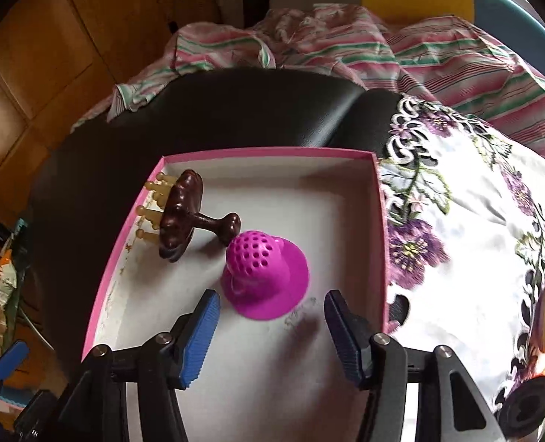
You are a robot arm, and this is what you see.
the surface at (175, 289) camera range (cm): 15.5
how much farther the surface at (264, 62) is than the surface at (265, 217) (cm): 21.1
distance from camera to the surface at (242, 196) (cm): 18.8
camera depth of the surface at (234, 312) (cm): 14.0
